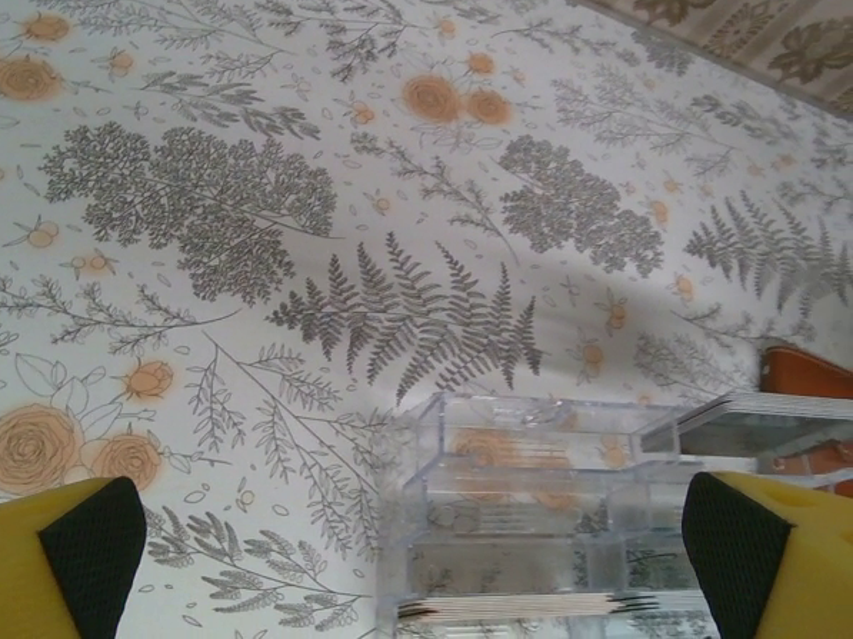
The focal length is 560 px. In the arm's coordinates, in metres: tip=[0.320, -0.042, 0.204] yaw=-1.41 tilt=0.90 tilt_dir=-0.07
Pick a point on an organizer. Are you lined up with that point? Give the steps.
Organizer: pixel (553, 518)
Going straight down, the gripper lands at: (296, 525)
Offset right in the image ≈ 0.135 m
Offset up in the image ≈ 0.003 m
Image right, in the arm's axes = (cos(yaw), sin(yaw)) = (cos(-1.41), sin(-1.41)) = (0.160, -0.987)
Image up, in the arm's axes = (-sin(yaw), cos(yaw)) = (0.987, 0.160)
Move = offset right × image right + offset up × image up = 0.135 × (0.160, -0.987) + 0.003 × (0.987, 0.160) = (0.025, -0.133) m
Target = tip + move = (0.320, -0.042) + (0.025, -0.133) = (0.345, -0.175) m
Length of the move = √(0.025² + (-0.133)²) = 0.135 m
Lined up (within 0.02 m)? 0.135 ≥ 0.02, so no
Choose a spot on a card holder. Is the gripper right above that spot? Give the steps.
Card holder: pixel (809, 373)
Going straight down, the gripper lands at: (296, 525)
Offset right in the image ≈ 0.317 m
Offset up in the image ≈ 0.087 m
Image right, in the arm's axes = (cos(yaw), sin(yaw)) = (cos(-1.41), sin(-1.41)) = (0.160, -0.987)
Image up, in the arm's axes = (-sin(yaw), cos(yaw)) = (0.987, 0.160)
Move = offset right × image right + offset up × image up = 0.317 × (0.160, -0.987) + 0.087 × (0.987, 0.160) = (0.137, -0.299) m
Target = tip + move = (0.320, -0.042) + (0.137, -0.299) = (0.457, -0.341) m
Length of the move = √(0.137² + (-0.299)²) = 0.329 m
Lined up (within 0.02 m)? 0.329 ≥ 0.02, so no
